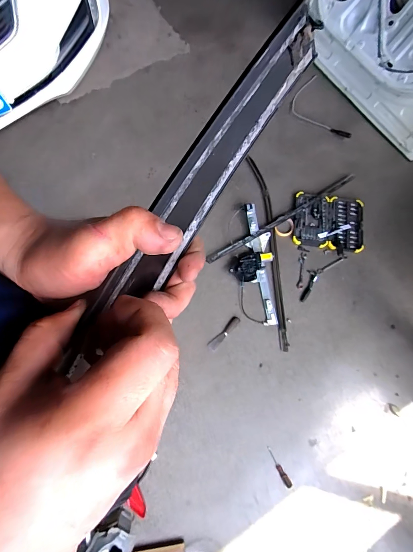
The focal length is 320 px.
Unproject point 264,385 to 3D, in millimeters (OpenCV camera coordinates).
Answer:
(229, 433, 1251)

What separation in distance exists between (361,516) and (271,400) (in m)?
0.472

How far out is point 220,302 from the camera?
1.338 m

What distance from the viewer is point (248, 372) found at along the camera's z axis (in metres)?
1.259

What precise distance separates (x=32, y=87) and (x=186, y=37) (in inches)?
35.51

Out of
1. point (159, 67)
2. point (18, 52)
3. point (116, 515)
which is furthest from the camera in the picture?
point (159, 67)

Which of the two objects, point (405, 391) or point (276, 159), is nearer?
point (405, 391)

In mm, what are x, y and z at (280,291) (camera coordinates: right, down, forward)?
(317, 64, 1347)

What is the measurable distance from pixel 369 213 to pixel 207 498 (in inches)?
52.90

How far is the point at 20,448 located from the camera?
0.134 meters

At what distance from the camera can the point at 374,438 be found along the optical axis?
1173 millimetres

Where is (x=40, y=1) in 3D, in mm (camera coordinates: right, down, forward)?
(-614, -1016, 1170)

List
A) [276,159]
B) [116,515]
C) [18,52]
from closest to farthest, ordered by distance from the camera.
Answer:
[116,515] < [18,52] < [276,159]

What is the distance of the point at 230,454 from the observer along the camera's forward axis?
1.178 m

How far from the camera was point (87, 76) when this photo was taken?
160.0cm

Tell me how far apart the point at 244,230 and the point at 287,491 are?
3.329ft

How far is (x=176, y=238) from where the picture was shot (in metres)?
0.179

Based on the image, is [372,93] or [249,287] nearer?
[249,287]

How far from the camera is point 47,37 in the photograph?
124.4cm

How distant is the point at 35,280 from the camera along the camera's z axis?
19.1 centimetres

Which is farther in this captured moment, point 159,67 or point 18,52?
point 159,67

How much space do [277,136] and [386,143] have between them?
0.547m

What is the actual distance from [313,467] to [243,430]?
0.280 meters
